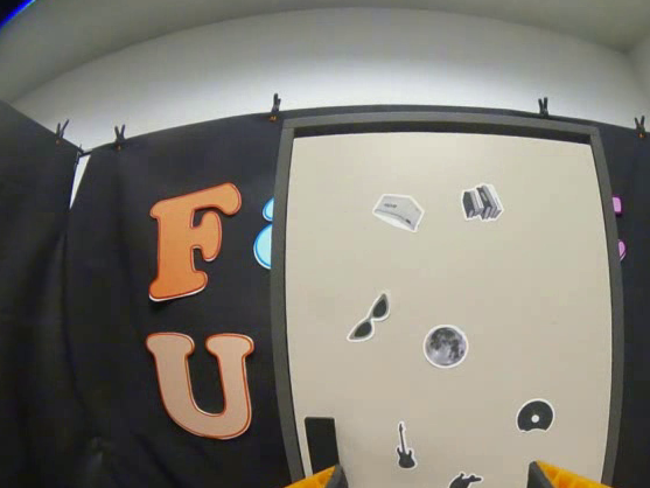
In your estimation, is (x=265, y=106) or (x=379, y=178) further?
(x=265, y=106)

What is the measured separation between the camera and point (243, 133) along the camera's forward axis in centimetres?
111.6

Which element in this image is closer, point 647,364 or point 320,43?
point 647,364

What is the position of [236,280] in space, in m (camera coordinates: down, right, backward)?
(0.096, -0.226, -0.947)

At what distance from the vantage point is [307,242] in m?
0.408

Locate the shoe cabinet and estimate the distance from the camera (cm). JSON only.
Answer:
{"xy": [446, 367], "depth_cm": 34.4}

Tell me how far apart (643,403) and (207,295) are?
1.311m

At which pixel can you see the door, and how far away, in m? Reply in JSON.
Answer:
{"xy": [500, 285], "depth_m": 0.357}

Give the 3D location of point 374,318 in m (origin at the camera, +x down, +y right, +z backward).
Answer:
(0.084, 0.048, -0.371)

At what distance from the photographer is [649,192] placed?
0.917m

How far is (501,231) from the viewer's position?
0.374 meters

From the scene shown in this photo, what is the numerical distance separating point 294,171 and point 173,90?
1548 millimetres

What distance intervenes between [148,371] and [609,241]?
106.7 centimetres

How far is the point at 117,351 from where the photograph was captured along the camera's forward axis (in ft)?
3.128

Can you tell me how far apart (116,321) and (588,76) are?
7.331ft

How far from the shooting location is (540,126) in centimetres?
40.8

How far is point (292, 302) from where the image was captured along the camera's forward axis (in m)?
0.392

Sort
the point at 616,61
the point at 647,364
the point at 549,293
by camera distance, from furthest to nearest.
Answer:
1. the point at 616,61
2. the point at 647,364
3. the point at 549,293

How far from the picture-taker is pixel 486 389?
0.329 meters

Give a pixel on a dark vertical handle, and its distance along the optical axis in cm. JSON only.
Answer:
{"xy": [321, 445], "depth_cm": 31.7}
